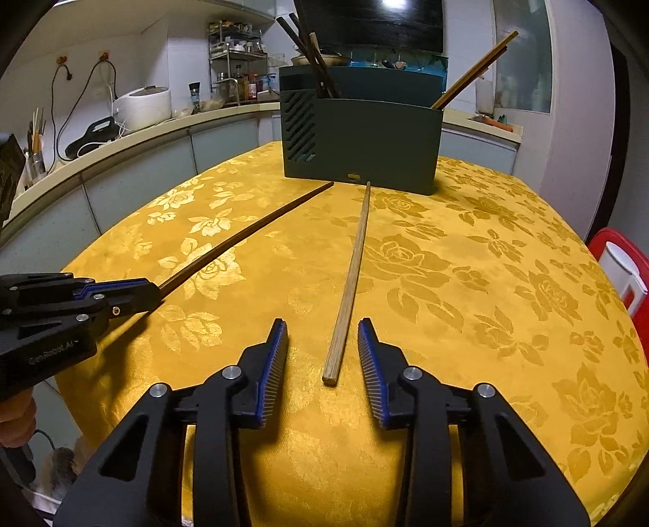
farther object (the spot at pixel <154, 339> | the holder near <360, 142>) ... holder near <360, 142>
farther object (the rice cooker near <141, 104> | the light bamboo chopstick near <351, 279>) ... rice cooker
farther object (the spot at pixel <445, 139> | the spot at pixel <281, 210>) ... spot at pixel <445, 139>
